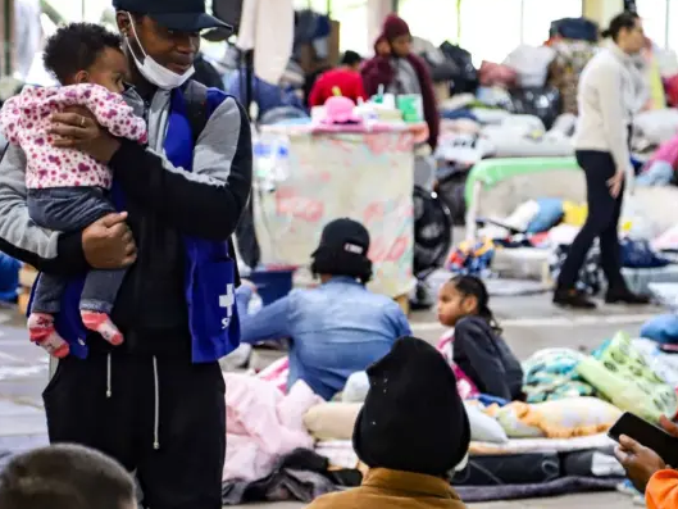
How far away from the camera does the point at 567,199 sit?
15242 millimetres

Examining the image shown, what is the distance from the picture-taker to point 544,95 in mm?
22831

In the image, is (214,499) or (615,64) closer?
(214,499)

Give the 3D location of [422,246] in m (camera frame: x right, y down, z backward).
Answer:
(0.51, -0.05, -10.74)

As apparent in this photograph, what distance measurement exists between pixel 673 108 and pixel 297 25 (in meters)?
5.04

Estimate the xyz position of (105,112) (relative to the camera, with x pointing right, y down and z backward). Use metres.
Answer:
(-0.44, -0.27, -3.30)

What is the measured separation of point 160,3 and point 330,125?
6.30 m

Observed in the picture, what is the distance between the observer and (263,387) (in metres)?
6.43

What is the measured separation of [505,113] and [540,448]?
1504cm

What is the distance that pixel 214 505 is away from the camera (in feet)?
11.6

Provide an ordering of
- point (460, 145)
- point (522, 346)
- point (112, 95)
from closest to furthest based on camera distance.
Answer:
point (112, 95) → point (522, 346) → point (460, 145)

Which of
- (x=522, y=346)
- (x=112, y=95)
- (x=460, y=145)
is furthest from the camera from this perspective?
(x=460, y=145)

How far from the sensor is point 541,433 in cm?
664

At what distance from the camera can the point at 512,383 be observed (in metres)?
7.12

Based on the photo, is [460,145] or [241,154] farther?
[460,145]

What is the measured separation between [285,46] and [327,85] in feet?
6.18

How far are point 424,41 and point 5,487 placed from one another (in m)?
21.7

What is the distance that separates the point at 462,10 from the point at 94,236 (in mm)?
24288

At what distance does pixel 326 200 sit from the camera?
9655 mm

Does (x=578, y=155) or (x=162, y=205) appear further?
(x=578, y=155)

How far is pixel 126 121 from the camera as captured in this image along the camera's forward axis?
3.32 m

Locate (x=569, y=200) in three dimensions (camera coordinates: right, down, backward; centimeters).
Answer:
(201, -47, -1519)

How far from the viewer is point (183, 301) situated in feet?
11.4
